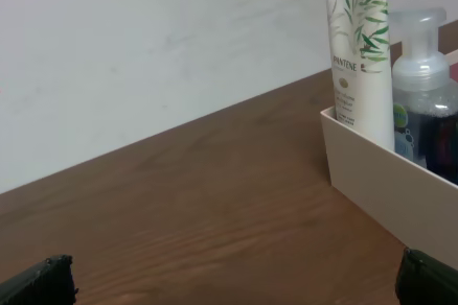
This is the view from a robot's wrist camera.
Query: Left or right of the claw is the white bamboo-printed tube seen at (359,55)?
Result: Right
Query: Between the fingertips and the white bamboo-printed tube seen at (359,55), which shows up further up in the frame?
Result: The white bamboo-printed tube seen at (359,55)
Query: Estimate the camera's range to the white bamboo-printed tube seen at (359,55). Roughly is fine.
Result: 25 cm
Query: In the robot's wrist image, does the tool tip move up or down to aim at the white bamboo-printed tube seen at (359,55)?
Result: Up
